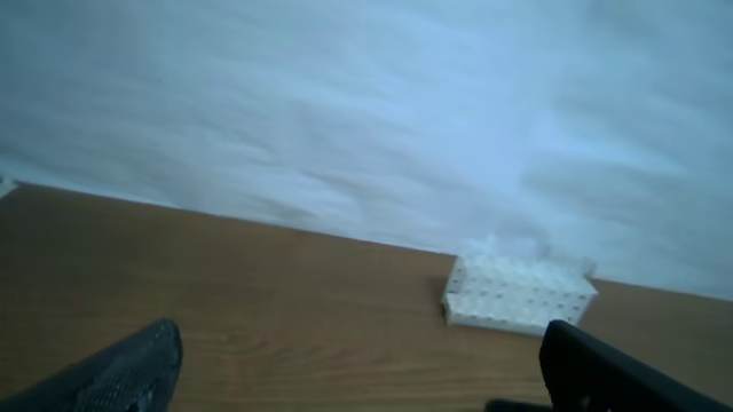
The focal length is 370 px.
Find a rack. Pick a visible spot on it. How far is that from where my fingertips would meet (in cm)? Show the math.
Where the fingertips would meet: pixel (360, 344), depth ≈ 9.7 cm
Rack: pixel (518, 294), depth ≈ 49.1 cm
Ahead = object depth - fingertip depth = 49.1 - 9.7 = 39.4 cm
Right of the fingertips ≈ 21.0 cm
Down from the fingertips ≈ 8.0 cm
Straight-line distance = sqrt(ahead^2 + right^2 + down^2) = sqrt(39.4^2 + 21.0^2 + 8.0^2) = 45.4 cm
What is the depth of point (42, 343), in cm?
36.3
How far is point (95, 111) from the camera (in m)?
0.57
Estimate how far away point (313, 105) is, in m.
0.57
